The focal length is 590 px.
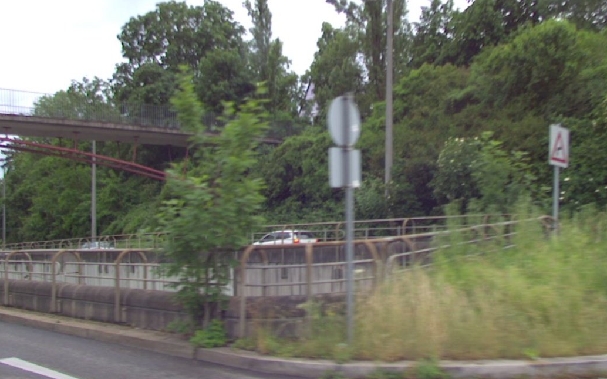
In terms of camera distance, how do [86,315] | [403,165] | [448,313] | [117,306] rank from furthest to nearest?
1. [403,165]
2. [86,315]
3. [117,306]
4. [448,313]

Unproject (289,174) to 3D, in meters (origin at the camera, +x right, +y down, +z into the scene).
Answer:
(-0.82, -0.82, 34.46)

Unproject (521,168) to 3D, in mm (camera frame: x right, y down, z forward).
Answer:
(5646, -508, 15270)

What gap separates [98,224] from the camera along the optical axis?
54.8 meters

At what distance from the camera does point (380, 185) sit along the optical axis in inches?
1045

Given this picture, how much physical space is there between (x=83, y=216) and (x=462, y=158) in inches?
1598

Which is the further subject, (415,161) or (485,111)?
(485,111)

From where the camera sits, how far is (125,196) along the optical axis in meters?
52.9

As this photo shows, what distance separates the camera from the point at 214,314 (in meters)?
7.98

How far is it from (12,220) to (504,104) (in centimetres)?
6376

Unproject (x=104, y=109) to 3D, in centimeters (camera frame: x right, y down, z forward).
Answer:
(-2450, -951, 7282)

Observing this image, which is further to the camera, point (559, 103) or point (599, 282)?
point (559, 103)

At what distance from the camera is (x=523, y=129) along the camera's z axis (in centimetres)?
2427

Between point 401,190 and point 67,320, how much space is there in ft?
59.3

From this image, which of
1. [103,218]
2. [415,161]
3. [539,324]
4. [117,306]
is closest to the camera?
[539,324]

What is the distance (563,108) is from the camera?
24886 millimetres

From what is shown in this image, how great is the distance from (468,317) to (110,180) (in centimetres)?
5034

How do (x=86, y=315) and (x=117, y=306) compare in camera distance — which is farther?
(x=86, y=315)

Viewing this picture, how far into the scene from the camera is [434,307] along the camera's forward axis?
678 centimetres

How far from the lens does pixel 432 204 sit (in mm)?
26707

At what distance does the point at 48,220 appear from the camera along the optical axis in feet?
204

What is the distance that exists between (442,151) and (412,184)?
1.89 meters

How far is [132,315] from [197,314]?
1.83m
